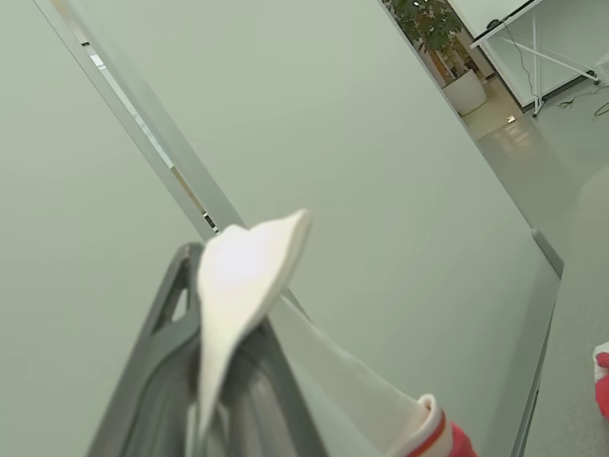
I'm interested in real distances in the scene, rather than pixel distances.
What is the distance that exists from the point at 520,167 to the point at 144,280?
2925 millimetres

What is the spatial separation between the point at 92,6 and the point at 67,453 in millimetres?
662

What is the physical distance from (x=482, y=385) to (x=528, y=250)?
1.808 feet

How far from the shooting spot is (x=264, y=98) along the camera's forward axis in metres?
0.95

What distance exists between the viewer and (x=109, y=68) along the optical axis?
705 millimetres

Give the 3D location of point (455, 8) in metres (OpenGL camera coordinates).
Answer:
(1.094, 1.632, -3.916)

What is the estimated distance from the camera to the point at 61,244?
21.51 inches

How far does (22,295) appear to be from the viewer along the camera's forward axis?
489mm

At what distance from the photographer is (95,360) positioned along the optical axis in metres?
0.52

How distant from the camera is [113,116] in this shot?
680 mm

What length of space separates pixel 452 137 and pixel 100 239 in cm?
110.9

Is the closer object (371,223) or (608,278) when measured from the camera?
(608,278)

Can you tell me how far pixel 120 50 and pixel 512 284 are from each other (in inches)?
42.30

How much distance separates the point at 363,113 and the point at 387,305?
18.39 inches

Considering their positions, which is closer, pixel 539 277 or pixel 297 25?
pixel 297 25

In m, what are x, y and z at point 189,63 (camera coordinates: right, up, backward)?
(-0.198, 0.292, -0.839)

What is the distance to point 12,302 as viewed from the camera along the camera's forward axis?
0.48 meters

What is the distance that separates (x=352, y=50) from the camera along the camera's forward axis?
1.27 meters

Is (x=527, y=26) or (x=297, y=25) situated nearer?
(x=297, y=25)

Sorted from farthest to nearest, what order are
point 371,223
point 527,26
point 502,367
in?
1. point 527,26
2. point 502,367
3. point 371,223

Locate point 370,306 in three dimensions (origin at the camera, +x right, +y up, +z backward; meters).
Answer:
(0.114, -0.138, -0.913)

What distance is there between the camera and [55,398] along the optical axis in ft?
1.56

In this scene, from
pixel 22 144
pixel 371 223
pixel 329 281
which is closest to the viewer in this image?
pixel 22 144
